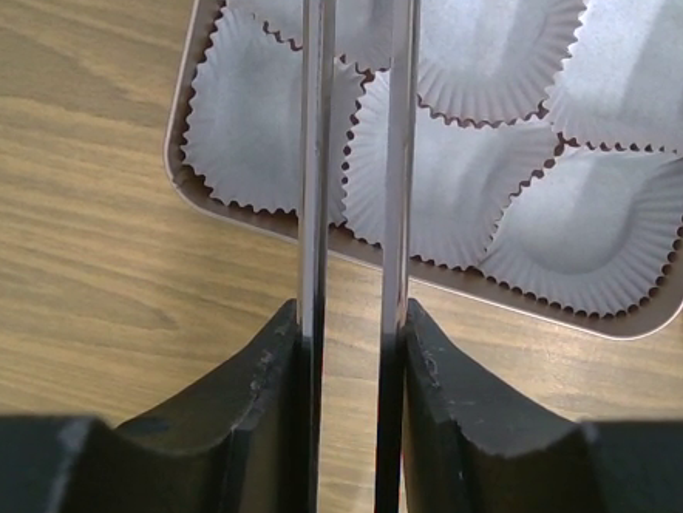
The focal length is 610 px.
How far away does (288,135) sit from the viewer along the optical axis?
22.0 centimetres

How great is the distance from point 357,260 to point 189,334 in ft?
0.34

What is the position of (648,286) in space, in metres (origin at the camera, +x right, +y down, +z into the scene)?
(0.113, 0.011, 0.219)

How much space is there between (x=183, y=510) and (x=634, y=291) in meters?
0.21

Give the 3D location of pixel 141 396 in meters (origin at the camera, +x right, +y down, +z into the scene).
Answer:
(-0.097, 0.068, 0.297)

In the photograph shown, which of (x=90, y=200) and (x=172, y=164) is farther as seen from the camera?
(x=90, y=200)

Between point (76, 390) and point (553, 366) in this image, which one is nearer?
point (553, 366)

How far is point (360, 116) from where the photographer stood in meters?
0.22

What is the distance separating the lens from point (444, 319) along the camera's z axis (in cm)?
27.2

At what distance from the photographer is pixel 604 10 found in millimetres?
221

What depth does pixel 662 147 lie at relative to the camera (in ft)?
0.69

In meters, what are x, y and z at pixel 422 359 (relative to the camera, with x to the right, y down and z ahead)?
(0.014, 0.017, 0.103)

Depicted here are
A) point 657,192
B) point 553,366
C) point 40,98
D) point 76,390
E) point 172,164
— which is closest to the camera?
point 172,164

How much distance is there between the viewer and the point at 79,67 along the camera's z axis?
0.25m

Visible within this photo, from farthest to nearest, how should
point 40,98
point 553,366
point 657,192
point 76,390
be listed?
point 76,390, point 553,366, point 40,98, point 657,192

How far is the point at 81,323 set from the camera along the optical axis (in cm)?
28.6

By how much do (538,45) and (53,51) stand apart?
0.19 metres

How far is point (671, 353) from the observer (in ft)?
0.88

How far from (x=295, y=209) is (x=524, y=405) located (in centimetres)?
15.5

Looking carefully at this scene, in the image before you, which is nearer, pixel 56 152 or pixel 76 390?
pixel 56 152

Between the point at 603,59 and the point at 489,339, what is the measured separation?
127mm

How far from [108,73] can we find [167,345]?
0.407 ft

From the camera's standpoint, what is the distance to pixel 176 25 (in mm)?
238
